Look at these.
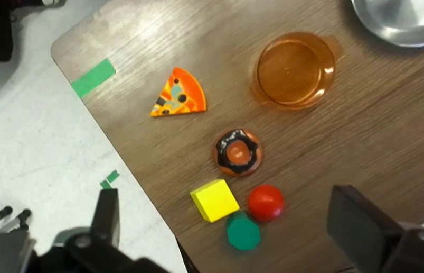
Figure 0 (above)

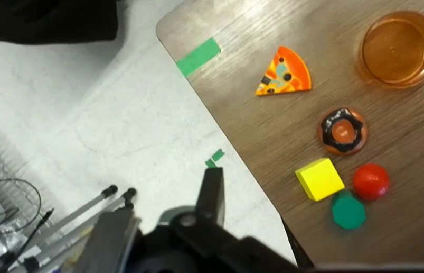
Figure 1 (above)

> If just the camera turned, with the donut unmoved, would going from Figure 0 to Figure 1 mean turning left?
yes
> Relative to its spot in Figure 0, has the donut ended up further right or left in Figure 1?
right
